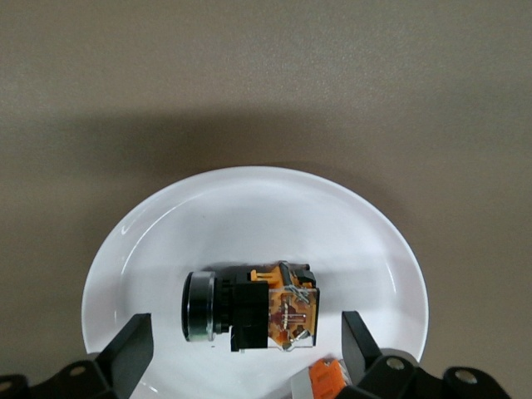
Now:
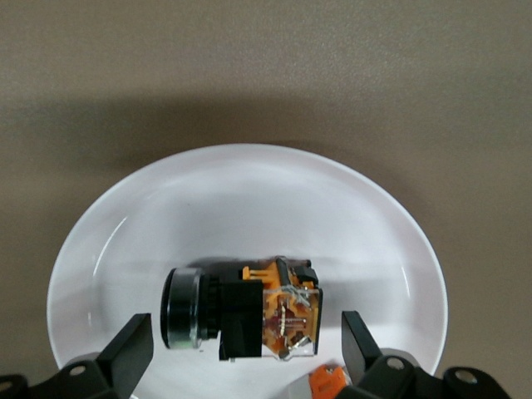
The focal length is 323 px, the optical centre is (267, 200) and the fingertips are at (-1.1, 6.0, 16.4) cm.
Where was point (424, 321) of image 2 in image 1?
[408, 316]
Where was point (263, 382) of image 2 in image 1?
[268, 374]
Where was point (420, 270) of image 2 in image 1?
[404, 272]
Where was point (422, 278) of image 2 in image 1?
[406, 279]
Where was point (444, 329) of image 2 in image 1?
[426, 323]
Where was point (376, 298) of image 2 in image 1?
[367, 296]
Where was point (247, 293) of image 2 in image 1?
[255, 293]
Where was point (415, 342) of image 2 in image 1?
[401, 334]
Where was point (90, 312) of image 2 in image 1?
[116, 311]
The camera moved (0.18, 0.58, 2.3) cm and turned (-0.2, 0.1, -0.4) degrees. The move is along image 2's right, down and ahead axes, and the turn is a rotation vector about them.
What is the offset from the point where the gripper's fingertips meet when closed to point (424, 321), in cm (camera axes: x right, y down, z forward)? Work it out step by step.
In image 1: (408, 316)
Lens distortion: small
Without the rotation = (408, 316) rotated by (0.2, -0.1, 0.4) degrees = (406, 316)
Shift in x = 406 - 424 = -18 px
Pixels from centre = 406 - 267 = 139 px
Depth = (focal length × move right - pixels from centre × move ahead) / shift = (323 × 0.18 - 139 × 2.3) / (-18) = (58.14 - 319.7) / (-18) = -261.56 / (-18) = 14.5 cm
Right of the camera = (x - centre x) × depth / focal length = (424 - 267) × 14.5 / 323 = 7.0 cm
Down from the camera = (y - centre y) × depth / focal length = (321 - 200) × 14.5 / 323 = 5.4 cm
From the fingertips = (right, down, depth) - fingertips = (7.0, 5.4, 14.5) - (-1.1, 6.0, 16.4) = (8.1, -0.6, -1.9) cm
Between the fingers? no
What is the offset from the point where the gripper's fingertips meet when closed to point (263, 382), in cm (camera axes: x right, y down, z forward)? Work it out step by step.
In image 1: (268, 374)
Lens distortion: small
Without the rotation = (268, 374) rotated by (0.2, -0.1, 0.4) degrees = (266, 373)
Shift in y = 373 - 382 = -9 px, too small to triangulate
Depth ≈ 17.6 cm
Right of the camera = (x - centre x) × depth / focal length = (263 - 267) × 17.6 / 323 = -0.2 cm
Down from the camera = (y - centre y) × depth / focal length = (382 - 200) × 17.6 / 323 = 9.9 cm
From the fingertips = (right, down, depth) - fingertips = (-0.2, 9.9, 17.6) - (-1.1, 6.0, 16.4) = (0.9, 3.9, 1.2) cm
Between the fingers? no
